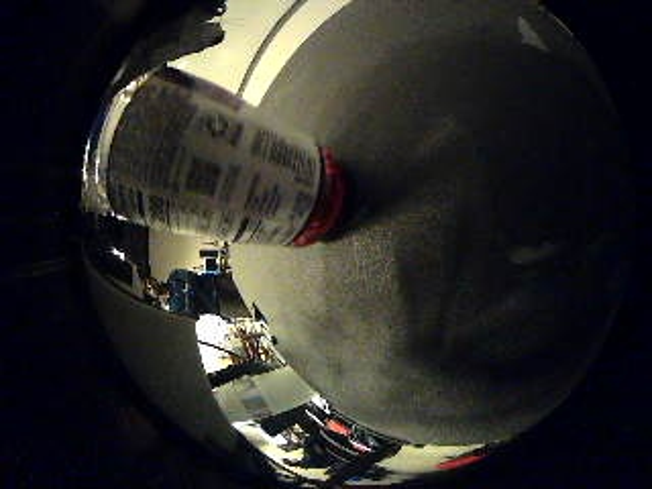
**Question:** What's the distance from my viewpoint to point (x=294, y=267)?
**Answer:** 12.4cm

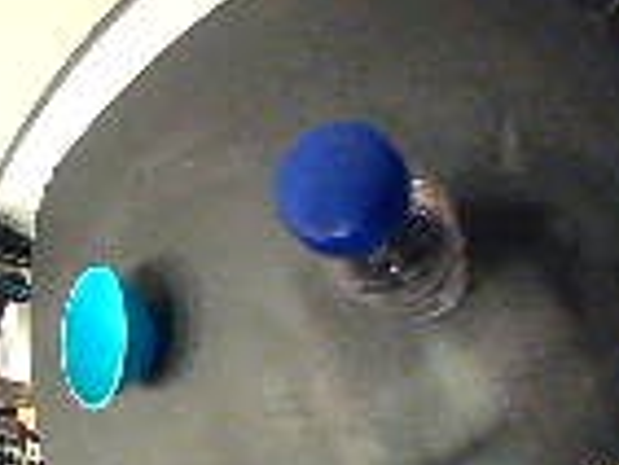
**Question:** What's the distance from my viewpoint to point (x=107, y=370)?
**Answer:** 40.8cm

